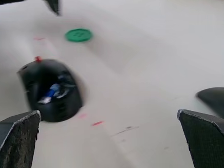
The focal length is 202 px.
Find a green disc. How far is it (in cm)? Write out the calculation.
Pixel: (78, 34)
Endpoints: (65, 37), (92, 33)
Span in the image = √((92 - 65)² + (37 - 33)²) = 27 px
True span ≈ 4.7 cm
Distance from the camera = focal length × true span / span in the image = 202 × 4.7 / 27 = 35.2 cm
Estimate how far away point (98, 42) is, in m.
0.34
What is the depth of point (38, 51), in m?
0.33
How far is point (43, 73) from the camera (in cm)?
22.7
